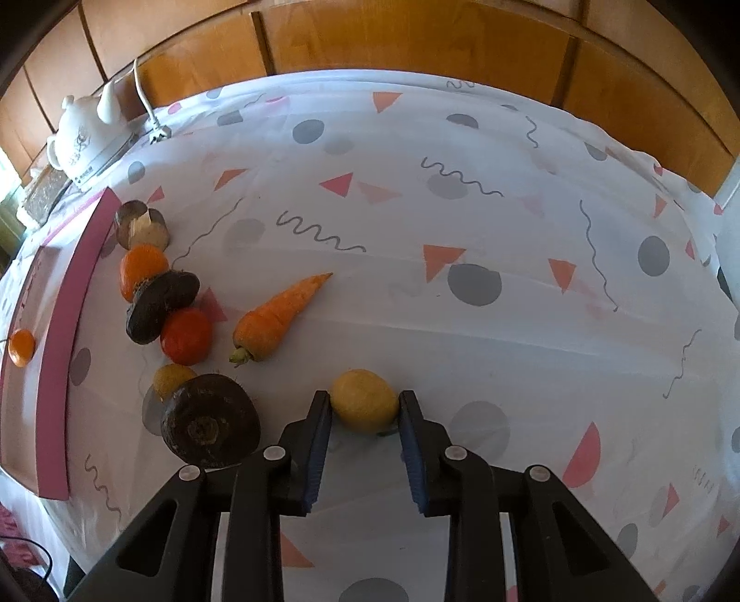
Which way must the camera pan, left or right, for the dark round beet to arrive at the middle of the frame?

left

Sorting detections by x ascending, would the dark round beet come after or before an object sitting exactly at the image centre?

before

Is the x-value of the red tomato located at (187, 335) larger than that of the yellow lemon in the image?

no

